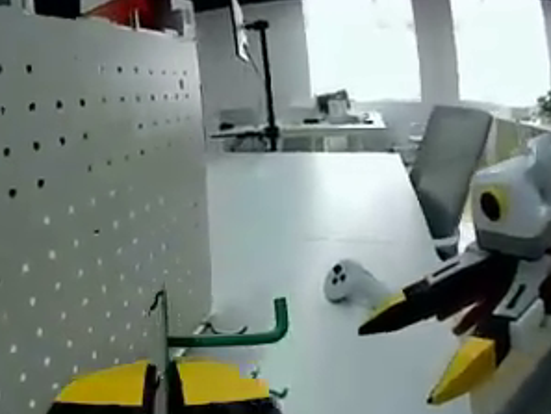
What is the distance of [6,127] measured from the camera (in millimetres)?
191

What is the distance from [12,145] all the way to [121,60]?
14.1cm

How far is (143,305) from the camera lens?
14.37 inches

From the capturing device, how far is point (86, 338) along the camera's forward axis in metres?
0.281

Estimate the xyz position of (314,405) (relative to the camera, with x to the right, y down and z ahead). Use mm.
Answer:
(54, 207, 380)

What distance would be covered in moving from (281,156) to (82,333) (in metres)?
1.668

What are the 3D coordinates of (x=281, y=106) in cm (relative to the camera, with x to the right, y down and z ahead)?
(11.1, -137.6, 537.5)

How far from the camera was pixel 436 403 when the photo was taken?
0.652 ft

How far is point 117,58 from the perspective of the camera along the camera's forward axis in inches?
11.65

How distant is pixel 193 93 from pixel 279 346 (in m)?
0.332

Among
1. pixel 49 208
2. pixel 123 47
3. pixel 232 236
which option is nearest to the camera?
pixel 49 208

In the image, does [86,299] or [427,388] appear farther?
[427,388]

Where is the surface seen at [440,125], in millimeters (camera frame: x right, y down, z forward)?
(604, -267, 1292)

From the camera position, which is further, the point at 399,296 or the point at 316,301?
the point at 316,301

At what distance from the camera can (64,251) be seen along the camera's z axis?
0.251 m

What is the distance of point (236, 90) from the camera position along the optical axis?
503.4 centimetres

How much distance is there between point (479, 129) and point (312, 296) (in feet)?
2.467

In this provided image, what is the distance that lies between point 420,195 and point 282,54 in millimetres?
4444

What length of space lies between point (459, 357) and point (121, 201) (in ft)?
0.944

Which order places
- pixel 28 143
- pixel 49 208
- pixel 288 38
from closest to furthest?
pixel 28 143
pixel 49 208
pixel 288 38

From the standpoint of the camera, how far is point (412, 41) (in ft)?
16.749

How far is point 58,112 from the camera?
0.771 ft

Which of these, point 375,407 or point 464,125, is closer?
point 375,407
